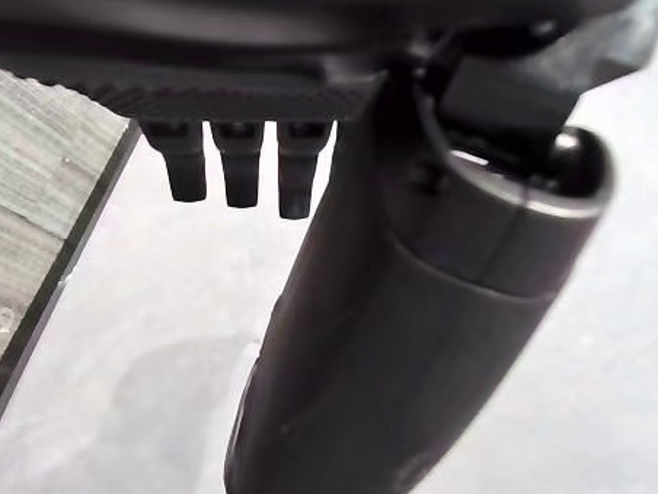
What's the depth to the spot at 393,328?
3.0in or so.
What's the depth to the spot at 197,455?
14.5in or so.
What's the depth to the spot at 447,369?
3.1in or so.
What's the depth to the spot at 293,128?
4.7in or so.
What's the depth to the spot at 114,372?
18.7in or so.
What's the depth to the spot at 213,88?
2.5in or so.
